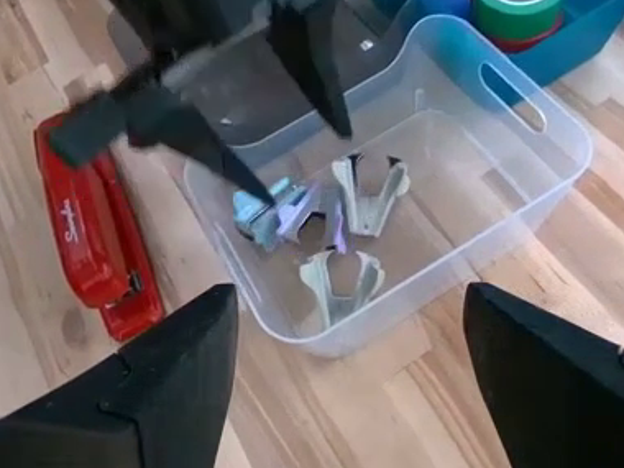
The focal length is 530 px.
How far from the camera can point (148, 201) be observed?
0.40 metres

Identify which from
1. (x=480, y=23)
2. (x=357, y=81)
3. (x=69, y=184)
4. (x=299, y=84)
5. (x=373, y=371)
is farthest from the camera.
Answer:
(x=357, y=81)

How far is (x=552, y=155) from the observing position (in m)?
0.36

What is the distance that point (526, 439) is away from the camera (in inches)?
3.30

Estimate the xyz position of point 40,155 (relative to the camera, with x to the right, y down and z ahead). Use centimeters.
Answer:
(-19.6, -5.7, 37.5)

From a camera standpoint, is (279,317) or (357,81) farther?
(357,81)

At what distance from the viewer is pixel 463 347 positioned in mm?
319

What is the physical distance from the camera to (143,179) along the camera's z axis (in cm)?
41.1

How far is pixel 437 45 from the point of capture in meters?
0.36

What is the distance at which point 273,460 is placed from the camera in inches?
12.21

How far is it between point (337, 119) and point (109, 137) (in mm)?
121

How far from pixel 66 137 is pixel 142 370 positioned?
0.566 ft

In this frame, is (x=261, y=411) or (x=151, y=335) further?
(x=261, y=411)

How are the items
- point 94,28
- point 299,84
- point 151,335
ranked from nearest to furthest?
point 151,335 → point 299,84 → point 94,28

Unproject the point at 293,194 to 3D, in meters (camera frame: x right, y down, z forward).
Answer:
(-0.013, -0.027, 0.360)

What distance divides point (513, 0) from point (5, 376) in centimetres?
43.8

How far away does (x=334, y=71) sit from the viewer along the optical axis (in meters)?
0.27

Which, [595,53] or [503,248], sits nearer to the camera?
[503,248]

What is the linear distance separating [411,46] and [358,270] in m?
0.16

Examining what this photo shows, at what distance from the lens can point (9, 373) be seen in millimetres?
360

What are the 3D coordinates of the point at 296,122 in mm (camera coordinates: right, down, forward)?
(-11, -80, 375)

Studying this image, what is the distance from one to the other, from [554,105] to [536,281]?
10.6 cm

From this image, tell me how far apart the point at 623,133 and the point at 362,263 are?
0.661ft
